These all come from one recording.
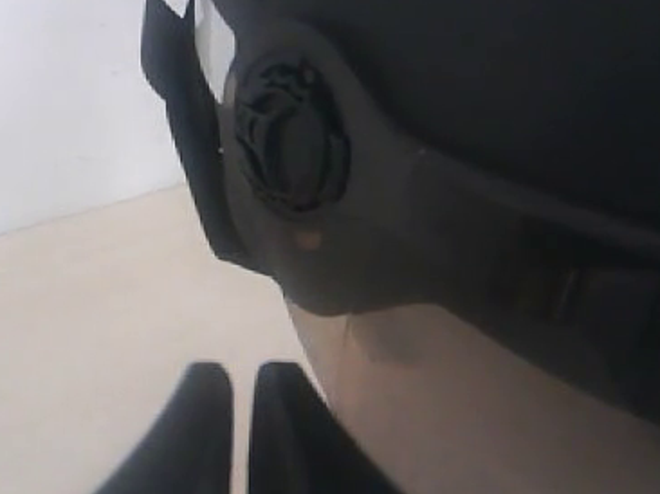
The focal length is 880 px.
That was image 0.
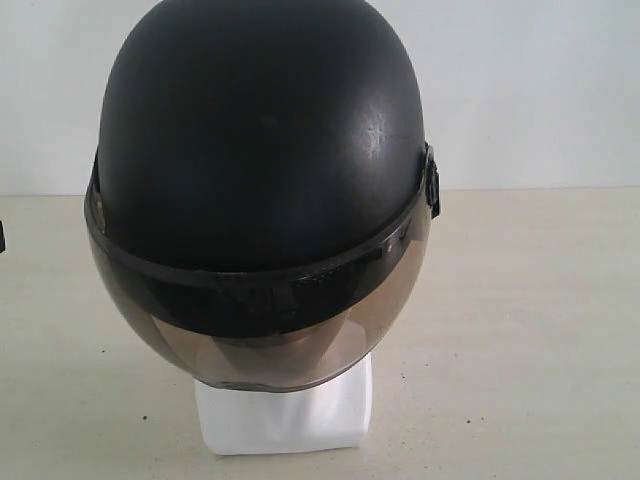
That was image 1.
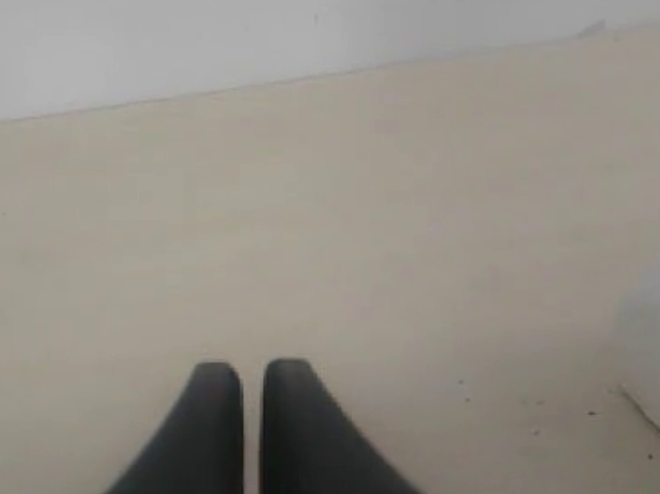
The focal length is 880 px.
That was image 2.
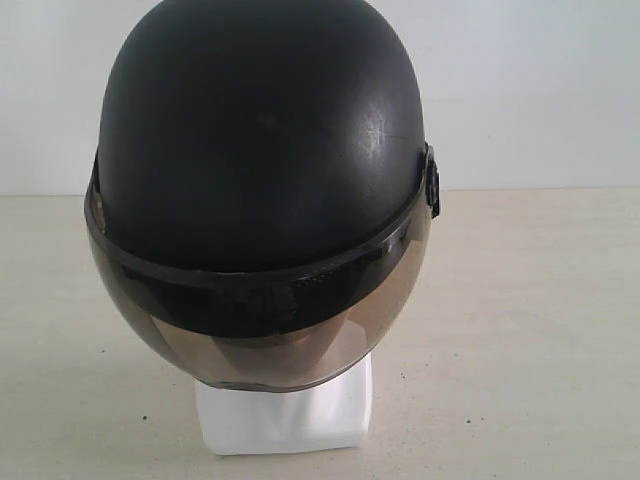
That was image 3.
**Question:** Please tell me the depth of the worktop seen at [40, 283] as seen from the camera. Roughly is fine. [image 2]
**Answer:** 0.44 m.

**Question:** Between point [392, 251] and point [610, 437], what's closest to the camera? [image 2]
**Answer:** Point [610, 437].

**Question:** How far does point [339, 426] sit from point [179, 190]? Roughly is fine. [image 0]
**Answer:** 0.58 m.

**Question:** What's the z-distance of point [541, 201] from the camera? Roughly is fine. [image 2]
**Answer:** 0.49 m.

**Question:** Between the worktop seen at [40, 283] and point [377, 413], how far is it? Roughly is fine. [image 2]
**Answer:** 0.19 m.

